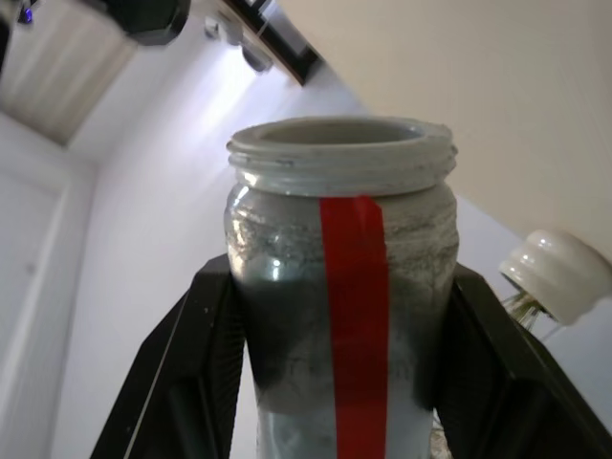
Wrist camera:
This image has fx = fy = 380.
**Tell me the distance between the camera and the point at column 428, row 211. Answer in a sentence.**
Relative to the camera, the point at column 428, row 211 sits at a depth of 6.2cm.

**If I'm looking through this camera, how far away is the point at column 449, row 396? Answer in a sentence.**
The point at column 449, row 396 is at a depth of 7.3cm.

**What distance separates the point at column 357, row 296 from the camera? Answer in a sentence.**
Looking through the camera, the point at column 357, row 296 is about 6.2cm away.

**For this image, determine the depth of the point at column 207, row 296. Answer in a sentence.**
The image puts the point at column 207, row 296 at a depth of 7.1cm.

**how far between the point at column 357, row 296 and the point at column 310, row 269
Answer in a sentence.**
A straight line from the point at column 357, row 296 to the point at column 310, row 269 would be 0.9cm long.

